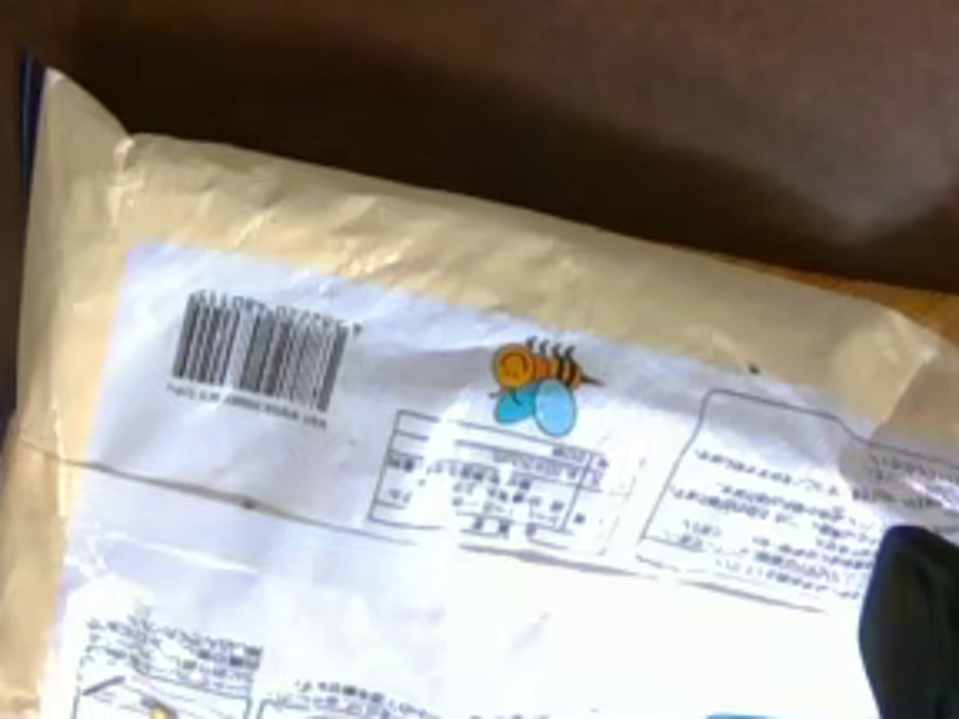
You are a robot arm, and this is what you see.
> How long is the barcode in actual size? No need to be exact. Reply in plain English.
The object referred to as the barcode is roughly 1in long.
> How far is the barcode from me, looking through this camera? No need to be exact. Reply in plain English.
In this image, the depth of the barcode is roughly 7in.
